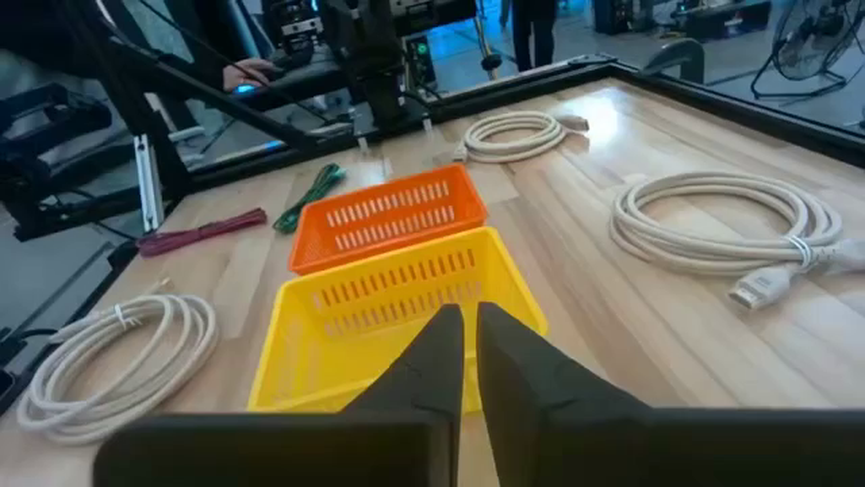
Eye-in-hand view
- Hey, are your fingertips off to the left of the yellow basket at x=353, y=310? Reply YES or NO.
- NO
- what side of the orange basket at x=368, y=222 is the gripper on, horizontally speaking, in this image?
- right
- Image question: is the yellow basket at x=353, y=310 up or down from the orange basket at x=368, y=222?
- down
